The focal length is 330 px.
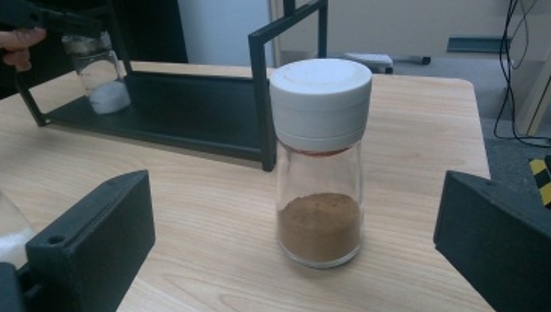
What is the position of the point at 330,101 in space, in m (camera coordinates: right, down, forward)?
(0.029, -0.029, 0.177)

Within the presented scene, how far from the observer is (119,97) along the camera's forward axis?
1.687 feet

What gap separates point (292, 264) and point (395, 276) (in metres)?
0.077

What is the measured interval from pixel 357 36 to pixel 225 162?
139.3 cm

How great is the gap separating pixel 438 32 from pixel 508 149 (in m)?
0.599

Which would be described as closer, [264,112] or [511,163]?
[264,112]

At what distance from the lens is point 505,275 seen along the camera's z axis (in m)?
0.074

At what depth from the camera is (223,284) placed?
247 mm

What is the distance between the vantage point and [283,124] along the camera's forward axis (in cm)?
19.6

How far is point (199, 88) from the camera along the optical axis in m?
0.584

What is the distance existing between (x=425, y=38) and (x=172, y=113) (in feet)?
4.423

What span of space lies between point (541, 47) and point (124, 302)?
1683mm

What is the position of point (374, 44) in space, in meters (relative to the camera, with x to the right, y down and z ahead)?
(0.464, -0.526, 1.571)

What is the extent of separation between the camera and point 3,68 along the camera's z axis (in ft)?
1.338

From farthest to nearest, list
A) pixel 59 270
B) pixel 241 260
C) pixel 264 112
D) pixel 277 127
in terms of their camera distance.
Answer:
pixel 264 112 > pixel 241 260 > pixel 277 127 > pixel 59 270

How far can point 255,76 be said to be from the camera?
31.1 centimetres

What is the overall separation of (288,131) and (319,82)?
34mm

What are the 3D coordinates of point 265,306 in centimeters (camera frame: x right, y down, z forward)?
(-0.7, 10.6, 22.9)

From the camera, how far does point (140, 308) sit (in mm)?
232

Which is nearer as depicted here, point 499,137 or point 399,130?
point 399,130

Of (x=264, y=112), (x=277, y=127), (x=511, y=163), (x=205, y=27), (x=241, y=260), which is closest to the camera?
(x=277, y=127)

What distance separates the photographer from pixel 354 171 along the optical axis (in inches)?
8.52

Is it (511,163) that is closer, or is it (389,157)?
(389,157)
